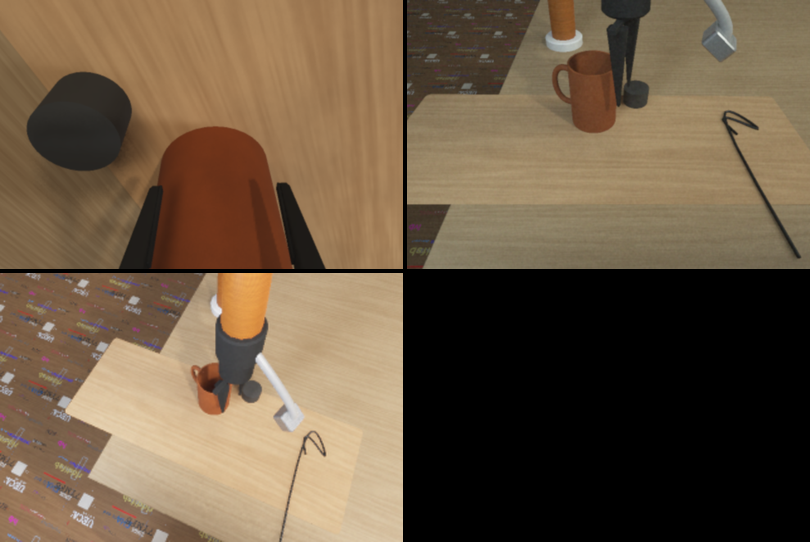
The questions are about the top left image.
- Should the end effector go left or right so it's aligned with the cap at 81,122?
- left
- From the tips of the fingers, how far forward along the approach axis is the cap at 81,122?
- 3.1cm
